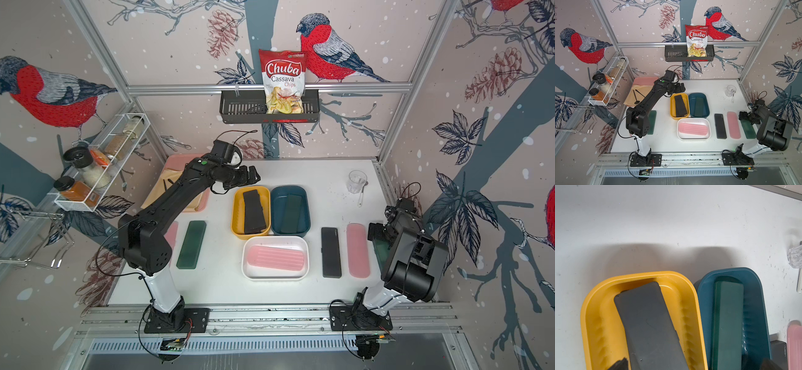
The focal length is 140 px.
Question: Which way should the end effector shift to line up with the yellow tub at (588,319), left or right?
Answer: Left

